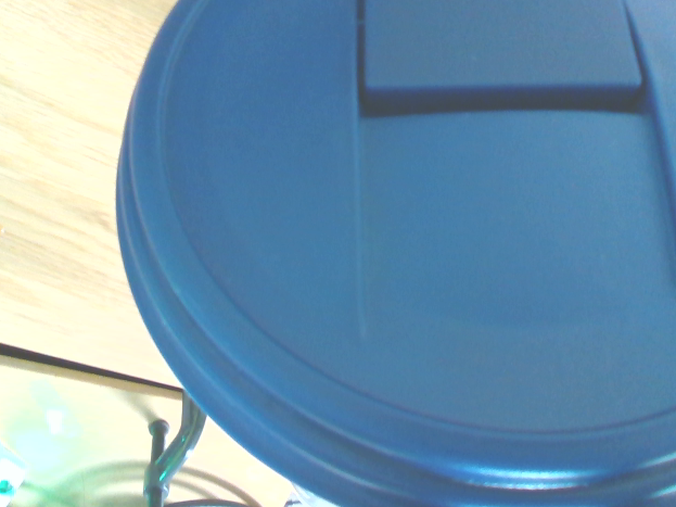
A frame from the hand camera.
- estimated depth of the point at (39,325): 15 inches
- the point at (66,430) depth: 17 inches
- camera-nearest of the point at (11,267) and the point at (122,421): the point at (11,267)
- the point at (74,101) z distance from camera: 13 inches
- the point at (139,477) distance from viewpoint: 18 inches
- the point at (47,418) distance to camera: 17 inches
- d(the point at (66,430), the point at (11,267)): 5 inches
